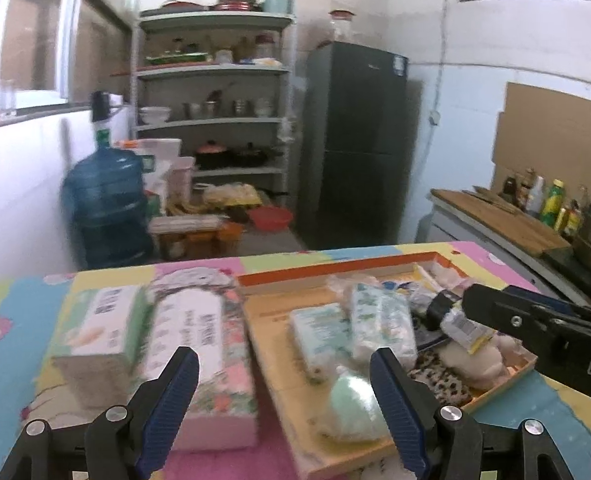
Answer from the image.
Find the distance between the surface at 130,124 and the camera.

Close to 1.58 metres.

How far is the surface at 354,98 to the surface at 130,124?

1.38 metres

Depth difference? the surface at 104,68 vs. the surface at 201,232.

The surface at 104,68 is 0.41 metres farther back.

